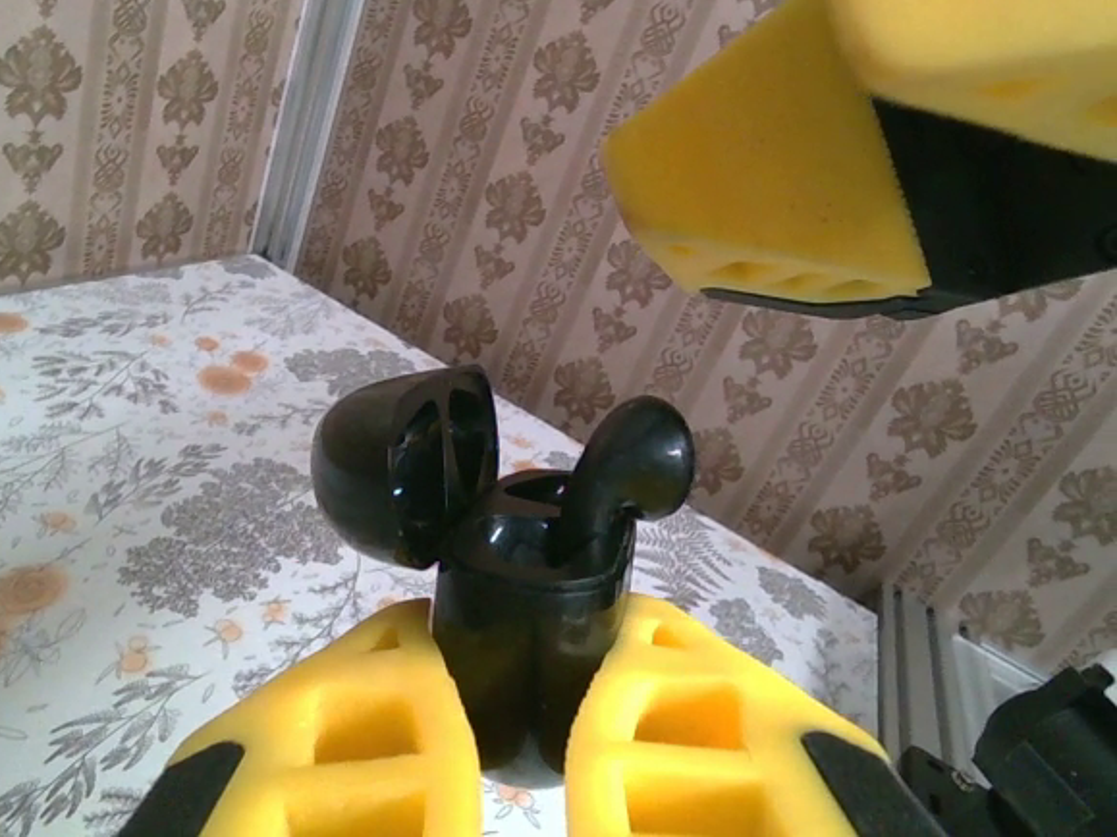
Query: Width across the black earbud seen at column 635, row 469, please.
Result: 1.3 cm
